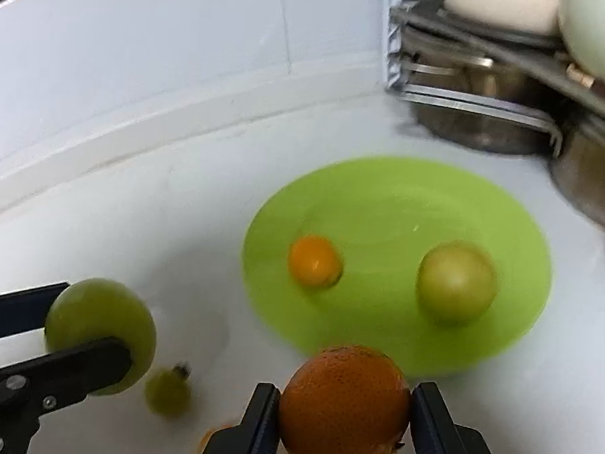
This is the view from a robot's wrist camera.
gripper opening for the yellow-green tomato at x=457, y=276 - 5 centimeters
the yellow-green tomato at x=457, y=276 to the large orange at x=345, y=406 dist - 15 centimeters
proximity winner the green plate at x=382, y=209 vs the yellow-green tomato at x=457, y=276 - The yellow-green tomato
